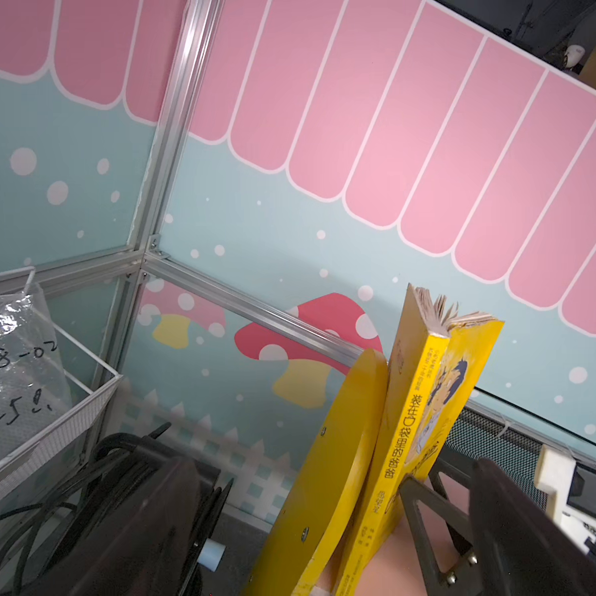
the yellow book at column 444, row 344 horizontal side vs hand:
right
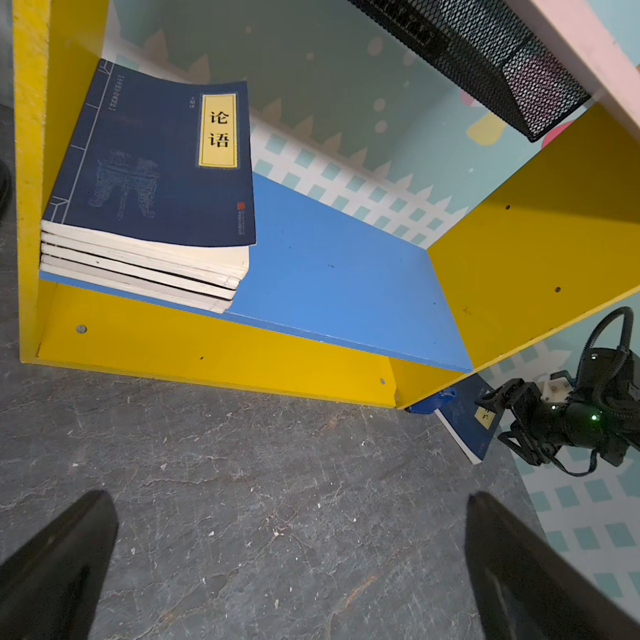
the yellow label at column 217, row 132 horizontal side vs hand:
left
